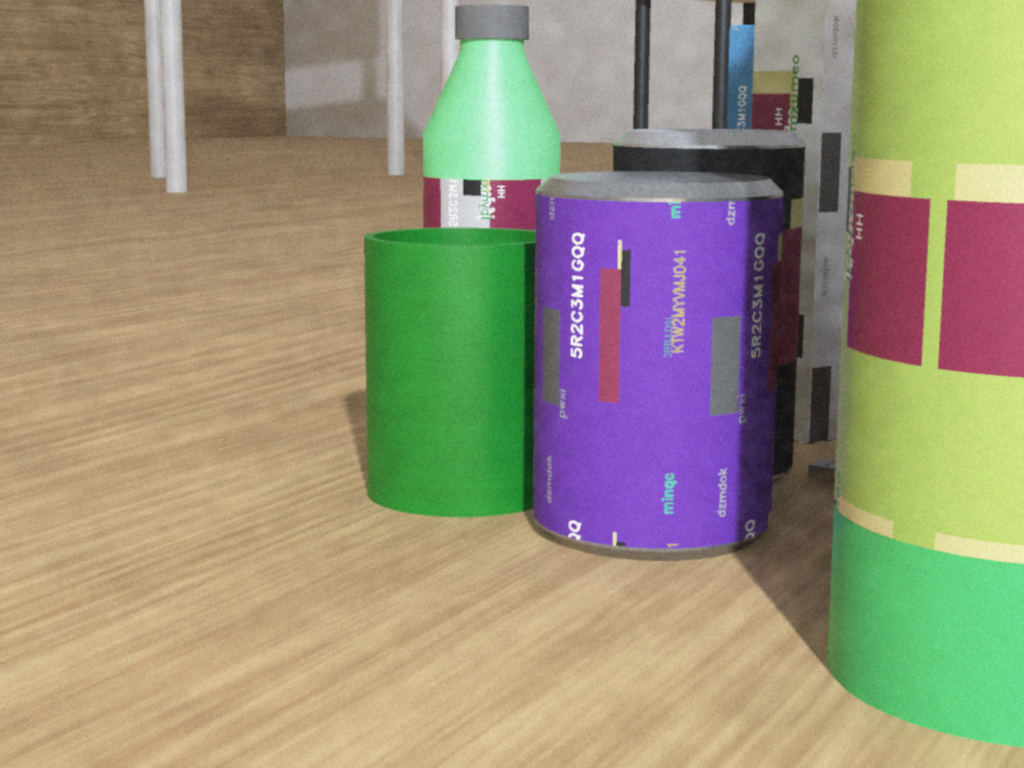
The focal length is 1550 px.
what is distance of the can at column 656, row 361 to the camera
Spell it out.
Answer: Forty-four centimetres.
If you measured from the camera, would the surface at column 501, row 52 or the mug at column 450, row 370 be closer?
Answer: The mug at column 450, row 370.
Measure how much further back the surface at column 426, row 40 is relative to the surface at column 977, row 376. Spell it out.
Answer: Four hundred twelve centimetres.
